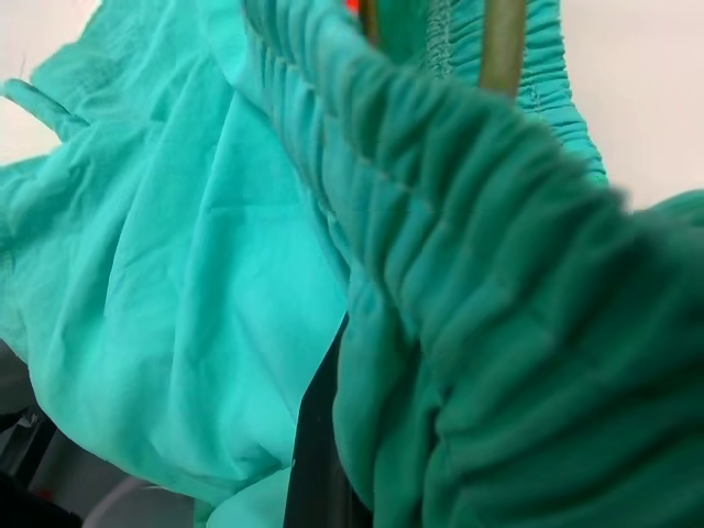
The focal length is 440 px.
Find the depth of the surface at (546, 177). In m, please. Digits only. 0.072
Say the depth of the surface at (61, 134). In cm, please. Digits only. 19.8
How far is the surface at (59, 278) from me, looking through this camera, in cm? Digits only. 16.9
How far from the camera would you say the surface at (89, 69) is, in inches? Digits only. 8.1
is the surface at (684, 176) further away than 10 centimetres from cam yes
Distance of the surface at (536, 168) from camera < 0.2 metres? yes
